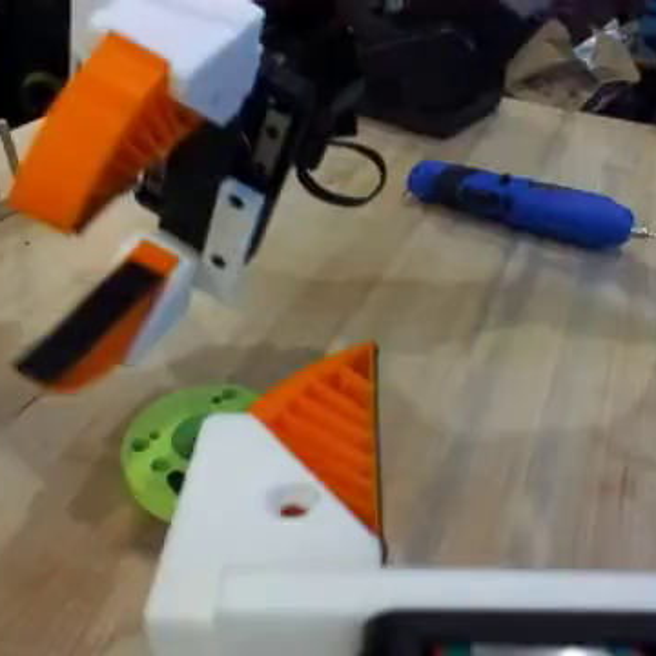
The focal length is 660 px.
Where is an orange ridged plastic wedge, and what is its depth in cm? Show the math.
Position in the image: (113, 128)
Edges: (20, 212), (167, 65)
Apparent size = √((167 − 20)² + (212 − 65)²) = 208 px
Actual size ≈ 6.2 cm
Depth = focal length × actual size / apparent size = 660 × 6.2 / 208 = 19.7 cm
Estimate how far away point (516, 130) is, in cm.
82.2
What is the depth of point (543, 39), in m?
1.479
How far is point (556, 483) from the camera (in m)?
0.372
